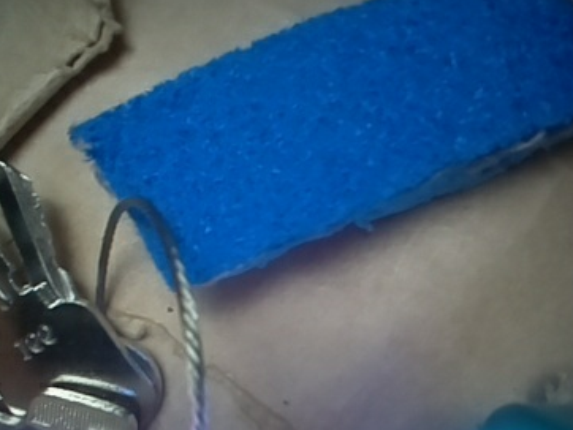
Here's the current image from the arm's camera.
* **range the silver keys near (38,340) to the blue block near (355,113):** 60 mm.
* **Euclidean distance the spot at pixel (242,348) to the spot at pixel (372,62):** 49 mm.
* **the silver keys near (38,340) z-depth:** 80 mm.
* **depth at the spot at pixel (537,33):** 72 mm.
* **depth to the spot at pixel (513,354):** 86 mm.
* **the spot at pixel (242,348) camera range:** 87 mm.
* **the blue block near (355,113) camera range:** 71 mm.
